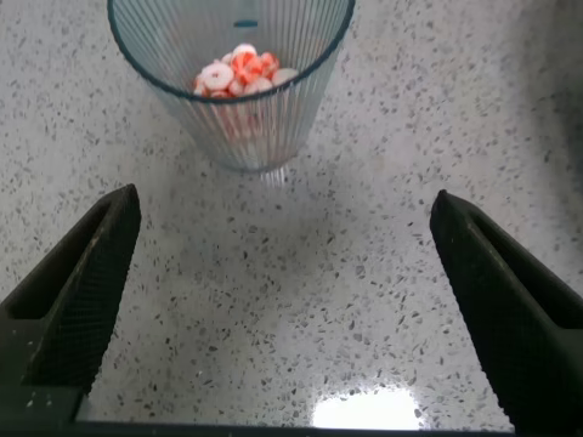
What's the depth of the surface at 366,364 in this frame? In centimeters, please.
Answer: 21.4 centimeters
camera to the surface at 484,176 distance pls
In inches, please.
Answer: 9.2 inches
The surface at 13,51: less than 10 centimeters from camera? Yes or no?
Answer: No
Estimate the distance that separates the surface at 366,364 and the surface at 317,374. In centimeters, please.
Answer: 2.6 centimeters
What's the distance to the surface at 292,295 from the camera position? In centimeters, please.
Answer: 21.9 centimeters
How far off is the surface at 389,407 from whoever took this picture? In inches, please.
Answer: 8.3 inches
